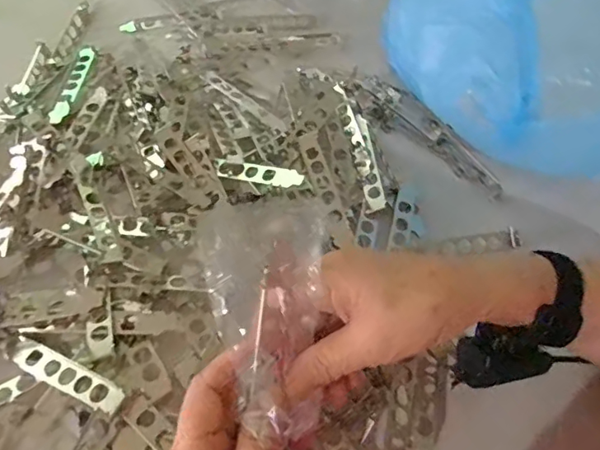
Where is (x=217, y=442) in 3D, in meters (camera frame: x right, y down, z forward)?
(-0.043, 0.115, 0.284)

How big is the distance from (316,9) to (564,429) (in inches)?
20.53

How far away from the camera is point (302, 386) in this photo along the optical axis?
309 mm

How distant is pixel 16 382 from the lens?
15.59 inches

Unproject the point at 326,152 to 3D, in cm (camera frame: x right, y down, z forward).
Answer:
(2.7, -7.2, 47.7)

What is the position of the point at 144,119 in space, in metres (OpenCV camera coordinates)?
(-0.155, -0.107, 0.501)

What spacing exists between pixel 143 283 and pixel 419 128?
0.309 meters

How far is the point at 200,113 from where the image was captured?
1.669ft

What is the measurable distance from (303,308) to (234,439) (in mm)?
80

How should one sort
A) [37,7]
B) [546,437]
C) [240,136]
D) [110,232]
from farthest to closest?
[37,7] → [240,136] → [110,232] → [546,437]

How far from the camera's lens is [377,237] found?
0.444 metres

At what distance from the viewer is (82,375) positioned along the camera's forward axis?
0.382 metres

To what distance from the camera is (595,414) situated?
0.387 m

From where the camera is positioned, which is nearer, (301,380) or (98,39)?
(301,380)

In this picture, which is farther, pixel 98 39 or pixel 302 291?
pixel 98 39

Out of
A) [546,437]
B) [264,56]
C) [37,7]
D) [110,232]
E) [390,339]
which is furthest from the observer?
[37,7]

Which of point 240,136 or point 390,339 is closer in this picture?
point 390,339

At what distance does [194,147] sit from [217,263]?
0.118 metres

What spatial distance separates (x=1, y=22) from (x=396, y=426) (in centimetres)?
66.3

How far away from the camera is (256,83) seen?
550 millimetres

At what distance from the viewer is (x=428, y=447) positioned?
0.376 m

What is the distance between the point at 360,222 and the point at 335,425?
0.167 meters

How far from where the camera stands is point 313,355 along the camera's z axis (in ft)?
1.010
